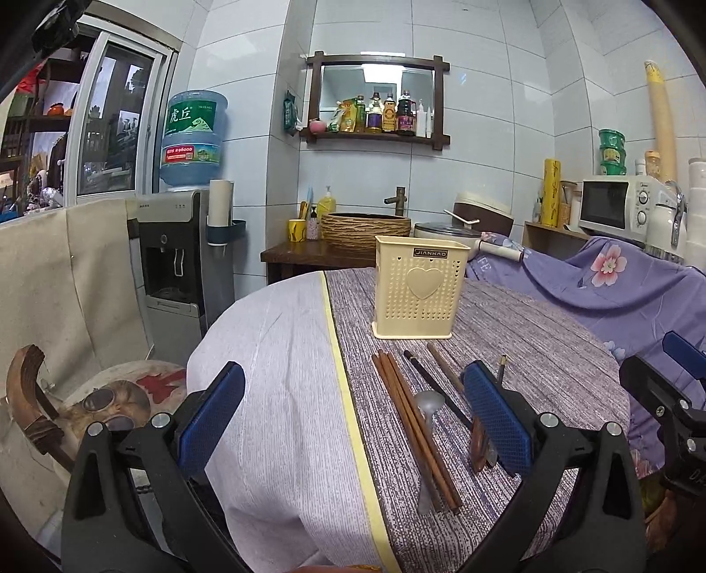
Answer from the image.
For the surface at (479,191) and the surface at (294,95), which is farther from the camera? The surface at (479,191).
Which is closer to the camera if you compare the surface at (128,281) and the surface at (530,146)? The surface at (128,281).
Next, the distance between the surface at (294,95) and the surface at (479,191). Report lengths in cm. 108.3 centimeters.
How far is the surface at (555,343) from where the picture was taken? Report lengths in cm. 39.8 centimeters.
